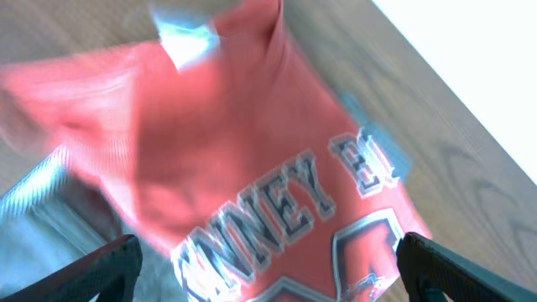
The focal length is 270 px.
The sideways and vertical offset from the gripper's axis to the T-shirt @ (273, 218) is 0.003 m to the right and 0.048 m down.
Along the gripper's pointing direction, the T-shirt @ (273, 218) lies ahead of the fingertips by 0.073 m.
